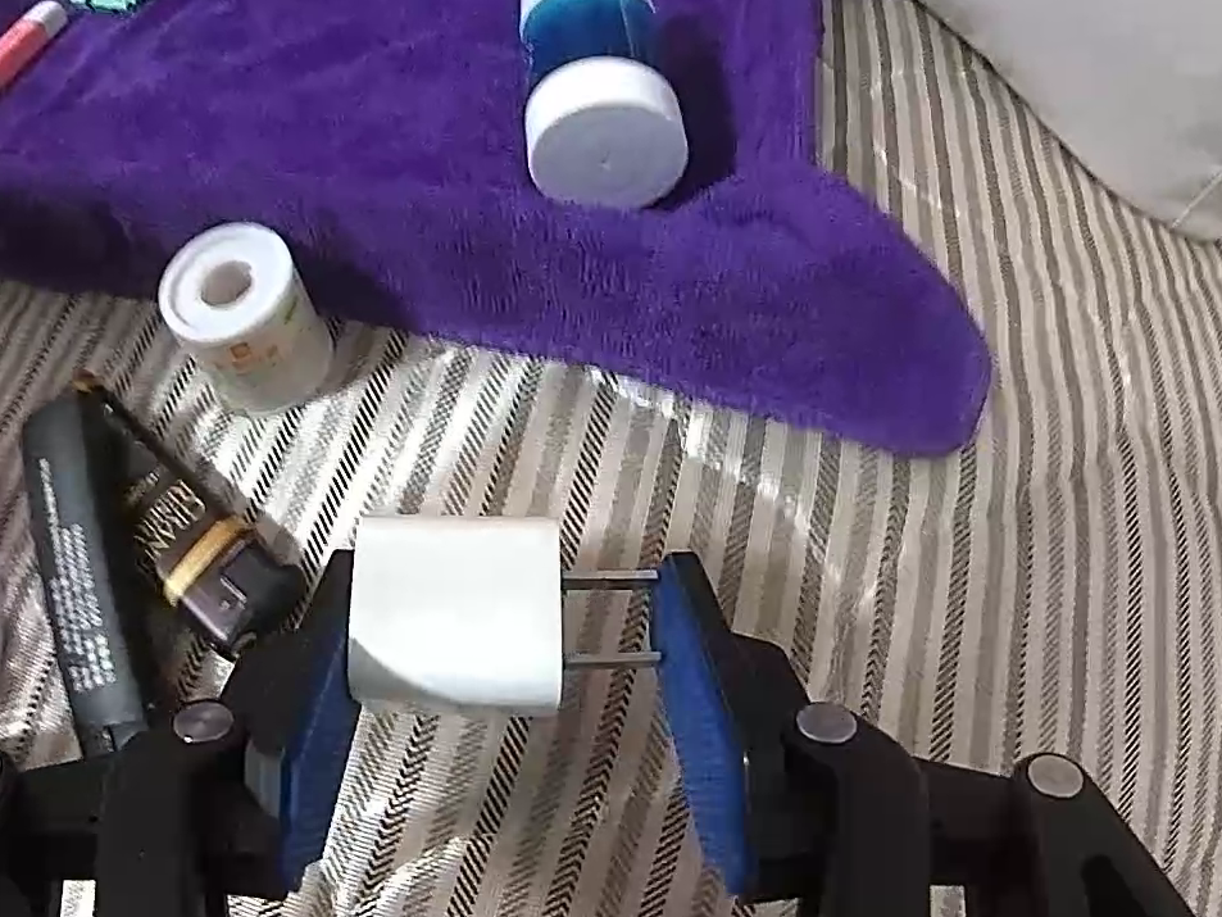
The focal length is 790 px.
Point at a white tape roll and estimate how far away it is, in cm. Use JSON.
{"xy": [237, 307], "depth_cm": 14.4}
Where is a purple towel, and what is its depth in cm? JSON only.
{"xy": [330, 81], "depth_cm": 21.9}
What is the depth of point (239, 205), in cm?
15.3
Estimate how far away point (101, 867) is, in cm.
5.0
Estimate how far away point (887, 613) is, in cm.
13.5
